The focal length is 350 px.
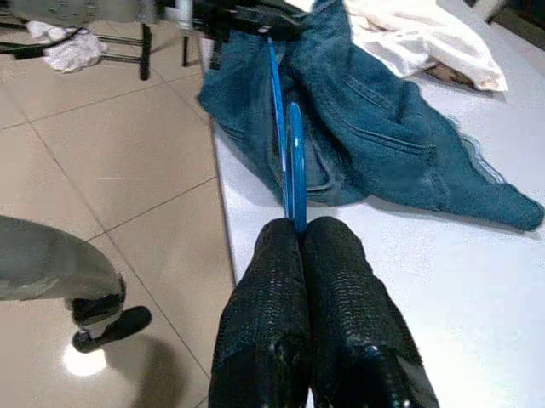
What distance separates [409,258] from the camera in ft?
1.102

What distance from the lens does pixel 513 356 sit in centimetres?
29.8

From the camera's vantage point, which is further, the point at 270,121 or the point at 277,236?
the point at 270,121

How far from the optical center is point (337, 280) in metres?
0.065

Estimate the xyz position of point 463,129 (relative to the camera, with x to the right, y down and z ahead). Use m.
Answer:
(0.288, -0.108, 0.513)

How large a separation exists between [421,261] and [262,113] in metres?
0.213

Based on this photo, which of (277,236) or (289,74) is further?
(289,74)

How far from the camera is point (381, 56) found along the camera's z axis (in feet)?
1.707

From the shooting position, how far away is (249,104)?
330 mm

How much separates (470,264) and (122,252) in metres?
0.912

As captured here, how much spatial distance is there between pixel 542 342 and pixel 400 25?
1.518 ft

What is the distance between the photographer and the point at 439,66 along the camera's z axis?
0.565 meters

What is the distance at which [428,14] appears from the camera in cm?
54.2

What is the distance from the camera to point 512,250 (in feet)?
1.242

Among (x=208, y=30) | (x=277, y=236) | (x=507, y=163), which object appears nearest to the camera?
(x=277, y=236)

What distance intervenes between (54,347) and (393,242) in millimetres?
856

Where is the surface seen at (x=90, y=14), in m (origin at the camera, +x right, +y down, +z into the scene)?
(-0.150, -0.154, 0.280)

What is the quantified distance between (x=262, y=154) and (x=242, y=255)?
9.7 centimetres

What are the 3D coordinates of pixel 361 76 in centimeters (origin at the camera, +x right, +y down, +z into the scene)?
(9.9, -13.9, 38.1)

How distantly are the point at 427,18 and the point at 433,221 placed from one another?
36.3 cm

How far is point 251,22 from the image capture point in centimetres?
30.6

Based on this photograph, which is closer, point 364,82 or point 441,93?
point 364,82

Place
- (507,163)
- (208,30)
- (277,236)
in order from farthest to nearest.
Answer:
(507,163), (208,30), (277,236)
